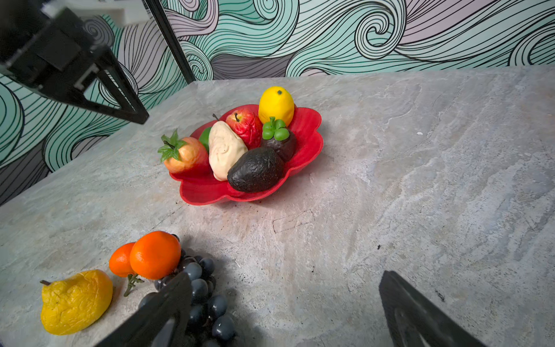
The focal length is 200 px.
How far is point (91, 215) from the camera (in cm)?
35.0
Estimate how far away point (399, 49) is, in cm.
49.1
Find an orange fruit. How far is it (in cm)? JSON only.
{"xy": [155, 256], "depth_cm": 18.6}
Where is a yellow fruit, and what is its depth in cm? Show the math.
Location: (76, 298)
Endpoints: (68, 278), (85, 327)
Apparent size = sqrt((85 - 68)^2 + (327 - 278)^2) = 52 px
Physical size: about 5.2 cm
Distance from the camera = focal length * physical size / apparent size = 200 * 5.2 / 52 = 20.0 cm
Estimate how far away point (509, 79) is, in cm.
37.6
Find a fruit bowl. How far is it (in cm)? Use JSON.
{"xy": [201, 189], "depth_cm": 29.3}
